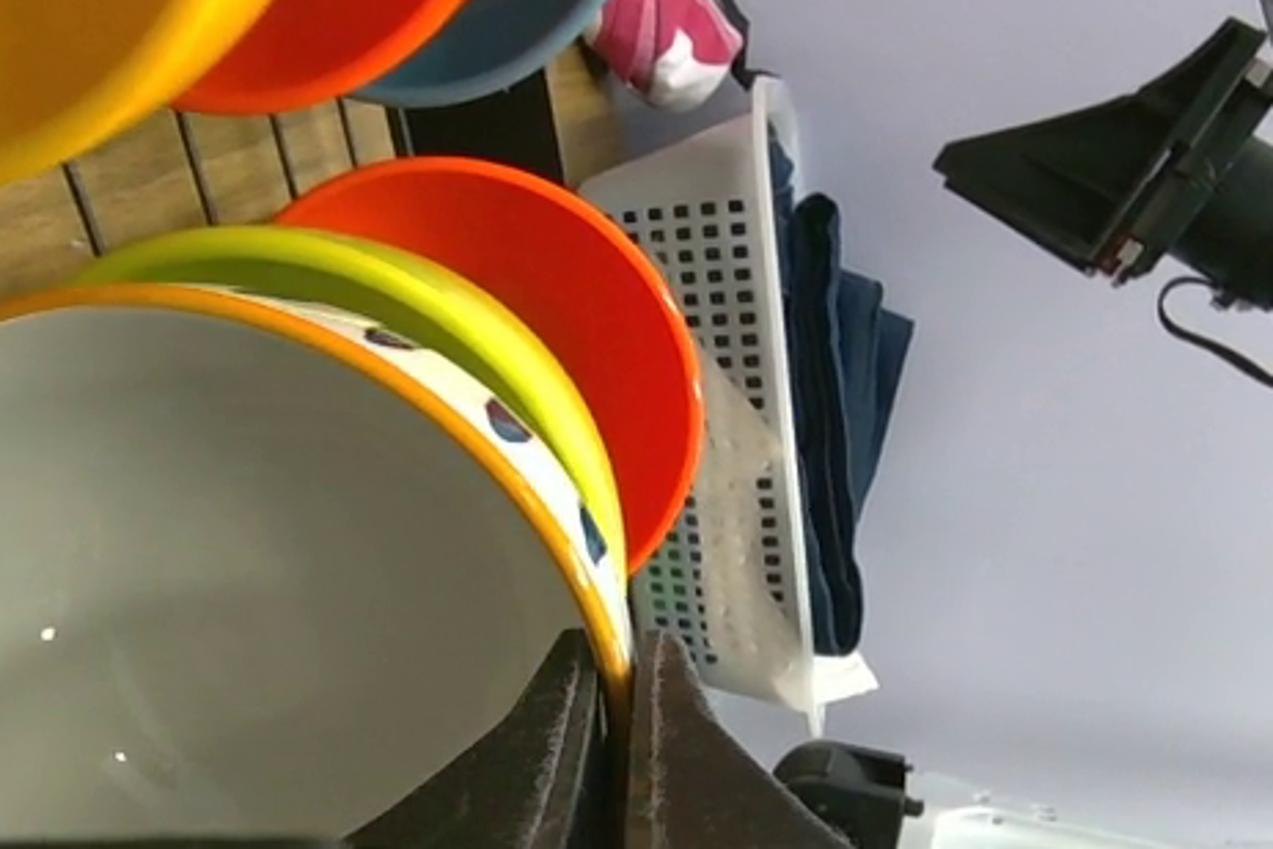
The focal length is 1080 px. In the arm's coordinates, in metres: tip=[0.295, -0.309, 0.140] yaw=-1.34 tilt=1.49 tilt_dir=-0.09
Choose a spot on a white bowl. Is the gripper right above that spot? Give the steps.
White bowl: at (152, 556)
Going straight down, the gripper lands at: (382, 672)
Offset right in the picture ~ -0.016 m
Offset up in the picture ~ 0.015 m
Picture right, in the arm's axes = (cos(yaw), sin(yaw)) = (cos(-1.34), sin(-1.34)) = (0.229, -0.973)
Picture up, in the arm's axes = (-sin(yaw), cos(yaw)) = (0.973, 0.229)
Move = offset right * picture right + offset up * picture up = -0.016 * (0.229, -0.973) + 0.015 * (0.973, 0.229) = (0.011, 0.019) m
New position = tip + move = (0.295, -0.309) + (0.011, 0.019) = (0.306, -0.290) m
Distance to move = sqrt(0.011**2 + 0.019**2) = 0.022 m
Lined up (within 0.02 m)? 0.022 >= 0.02, so no
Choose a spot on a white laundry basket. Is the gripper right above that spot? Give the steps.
White laundry basket: at (727, 583)
Going straight down, the gripper lands at: (382, 672)
Offset right in the picture ~ 0.399 m
Offset up in the picture ~ 0.141 m
Picture right, in the arm's axes = (cos(yaw), sin(yaw)) = (cos(-1.34), sin(-1.34)) = (0.229, -0.973)
Picture up, in the arm's axes = (-sin(yaw), cos(yaw)) = (0.973, 0.229)
Move = offset right * picture right + offset up * picture up = 0.399 * (0.229, -0.973) + 0.141 * (0.973, 0.229) = (0.229, -0.356) m
New position = tip + move = (0.295, -0.309) + (0.229, -0.356) = (0.524, -0.665) m
Distance to move = sqrt(0.229**2 + (-0.356)**2) = 0.423 m
Lined up (within 0.02 m)? 0.423 >= 0.02, so no
